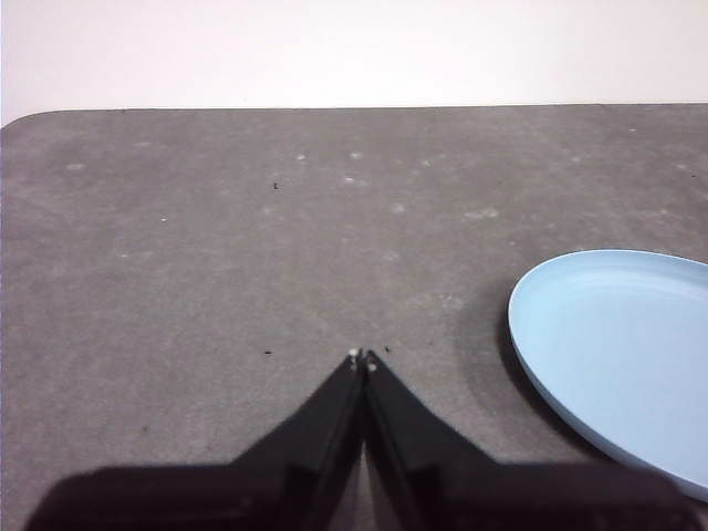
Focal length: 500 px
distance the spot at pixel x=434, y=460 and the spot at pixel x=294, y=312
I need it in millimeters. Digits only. 269
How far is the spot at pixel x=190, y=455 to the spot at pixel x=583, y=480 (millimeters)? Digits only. 229
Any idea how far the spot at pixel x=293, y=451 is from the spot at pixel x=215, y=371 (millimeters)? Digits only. 225
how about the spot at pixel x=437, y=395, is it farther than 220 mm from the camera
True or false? true
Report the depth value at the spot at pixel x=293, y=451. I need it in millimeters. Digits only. 82
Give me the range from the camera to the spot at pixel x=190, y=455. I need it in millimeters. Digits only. 245
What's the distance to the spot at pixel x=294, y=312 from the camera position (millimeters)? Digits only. 341
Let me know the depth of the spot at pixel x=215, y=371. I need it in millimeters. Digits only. 292
